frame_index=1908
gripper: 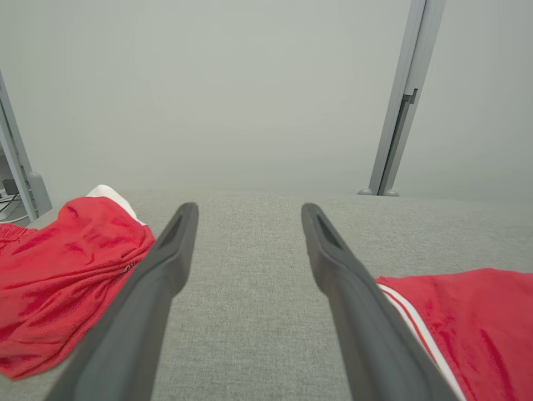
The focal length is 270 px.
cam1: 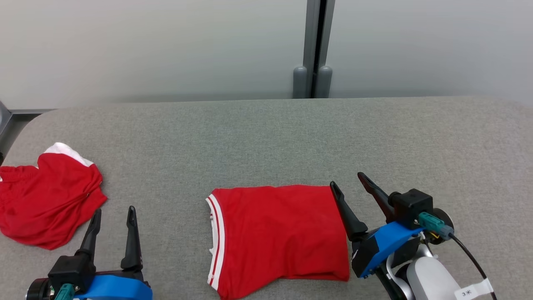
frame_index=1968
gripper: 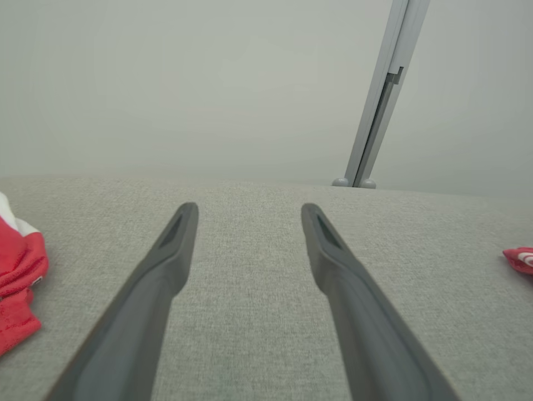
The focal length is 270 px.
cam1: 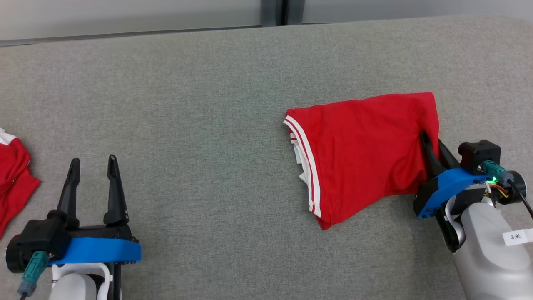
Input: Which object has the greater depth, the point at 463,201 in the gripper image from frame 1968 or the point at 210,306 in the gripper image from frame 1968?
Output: the point at 463,201 in the gripper image from frame 1968
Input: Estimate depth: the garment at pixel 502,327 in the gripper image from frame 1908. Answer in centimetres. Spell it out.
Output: nineteen centimetres
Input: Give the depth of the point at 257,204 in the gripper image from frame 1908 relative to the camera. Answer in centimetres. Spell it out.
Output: forty-one centimetres
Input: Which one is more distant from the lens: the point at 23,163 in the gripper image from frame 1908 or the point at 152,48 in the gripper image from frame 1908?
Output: the point at 23,163 in the gripper image from frame 1908
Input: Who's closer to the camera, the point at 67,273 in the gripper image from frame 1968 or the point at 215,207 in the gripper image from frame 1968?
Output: the point at 67,273 in the gripper image from frame 1968
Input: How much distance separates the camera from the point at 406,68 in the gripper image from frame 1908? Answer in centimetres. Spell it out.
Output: sixty-one centimetres
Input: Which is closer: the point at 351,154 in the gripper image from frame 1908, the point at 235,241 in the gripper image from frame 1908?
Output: the point at 235,241 in the gripper image from frame 1908
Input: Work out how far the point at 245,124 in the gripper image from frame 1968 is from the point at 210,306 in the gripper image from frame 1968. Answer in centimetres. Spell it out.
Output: forty-eight centimetres
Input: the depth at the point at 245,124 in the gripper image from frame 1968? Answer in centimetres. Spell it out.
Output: sixty centimetres
